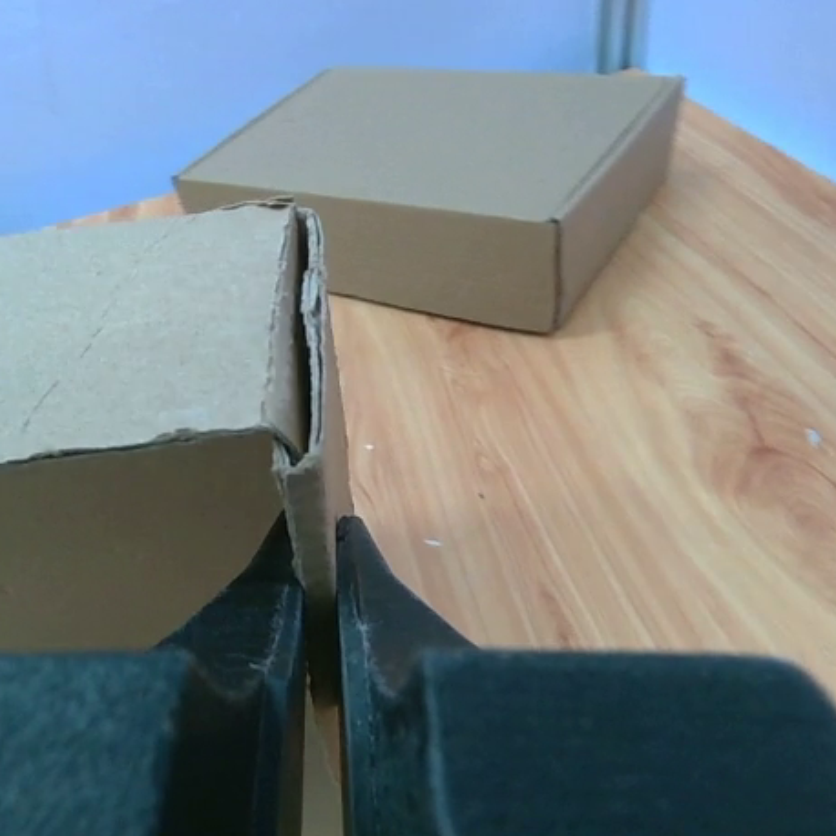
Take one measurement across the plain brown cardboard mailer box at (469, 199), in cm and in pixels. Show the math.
Real size ≈ 29.1 cm
Edges: (177, 191), (644, 205)
Size in pixels = √((644 - 177)² + (205 - 191)²) = 467 px
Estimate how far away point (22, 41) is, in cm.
56.0
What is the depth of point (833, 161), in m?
0.43
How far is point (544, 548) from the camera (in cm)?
27.7
